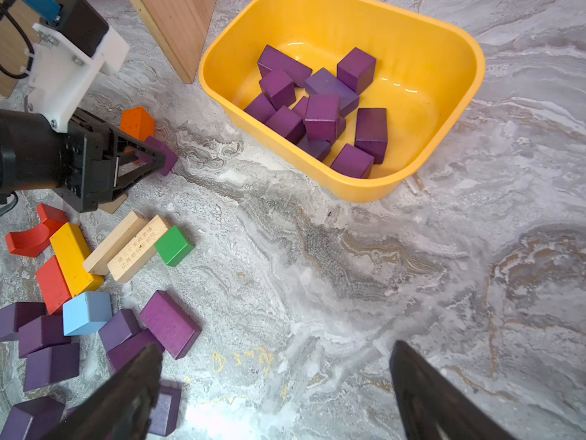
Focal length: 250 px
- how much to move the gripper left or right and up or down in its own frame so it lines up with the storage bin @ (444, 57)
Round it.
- 6 inches right, 4 inches up
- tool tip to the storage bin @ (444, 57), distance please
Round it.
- 11 inches
